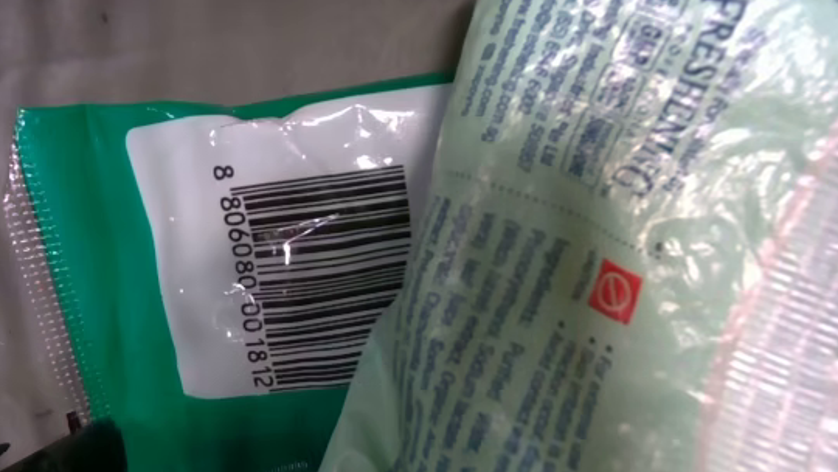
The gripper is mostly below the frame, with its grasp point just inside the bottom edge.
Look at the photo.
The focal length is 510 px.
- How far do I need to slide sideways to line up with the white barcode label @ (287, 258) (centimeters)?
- It comes to 2.4 centimeters left.
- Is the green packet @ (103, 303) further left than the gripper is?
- yes
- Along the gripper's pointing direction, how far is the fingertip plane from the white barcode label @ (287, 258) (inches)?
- About 1.8 inches along the axis.
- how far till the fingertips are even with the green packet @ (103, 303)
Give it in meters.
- It's 0.044 meters.
